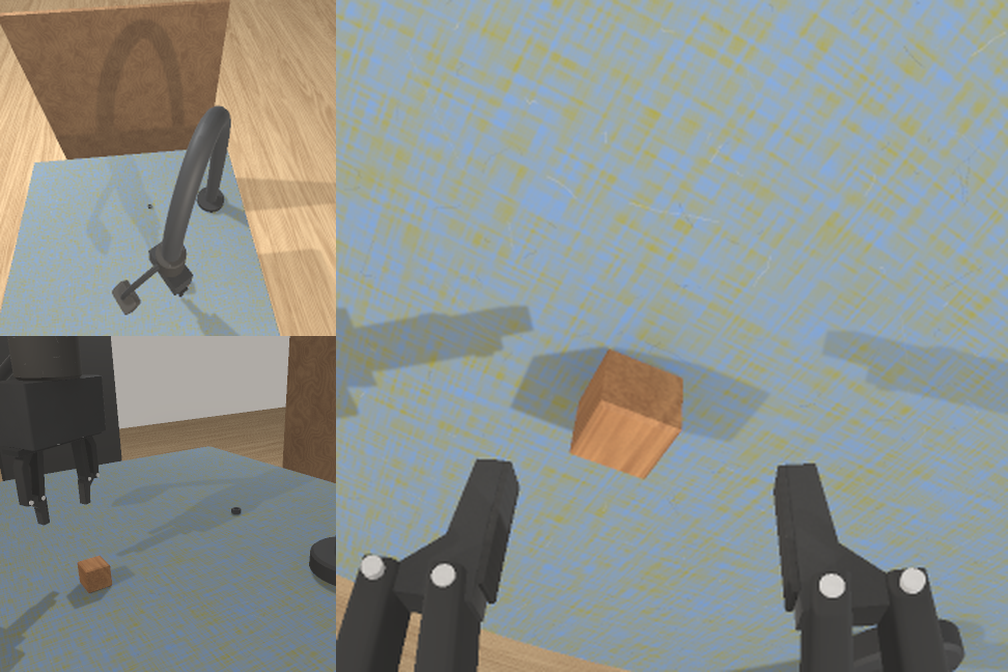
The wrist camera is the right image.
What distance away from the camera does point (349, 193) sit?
16.8 cm

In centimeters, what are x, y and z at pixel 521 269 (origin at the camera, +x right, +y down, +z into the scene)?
(-4.6, -2.0, 18.4)

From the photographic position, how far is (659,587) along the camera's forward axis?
0.295m

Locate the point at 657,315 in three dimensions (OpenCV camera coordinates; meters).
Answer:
(-0.004, -0.006, 0.194)

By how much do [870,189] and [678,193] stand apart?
0.179 ft

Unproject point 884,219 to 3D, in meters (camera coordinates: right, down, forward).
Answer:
(0.062, -0.034, 0.171)

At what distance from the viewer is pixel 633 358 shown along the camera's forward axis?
0.204m

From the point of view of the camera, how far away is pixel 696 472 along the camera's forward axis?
9.42 inches

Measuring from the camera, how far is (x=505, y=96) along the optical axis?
0.152 metres

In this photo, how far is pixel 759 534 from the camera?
0.265 metres

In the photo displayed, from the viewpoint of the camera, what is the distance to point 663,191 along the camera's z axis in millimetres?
168

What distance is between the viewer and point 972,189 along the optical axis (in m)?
0.163

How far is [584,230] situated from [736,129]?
52mm

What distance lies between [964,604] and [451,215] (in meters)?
0.342

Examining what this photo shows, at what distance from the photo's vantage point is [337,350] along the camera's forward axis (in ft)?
0.675
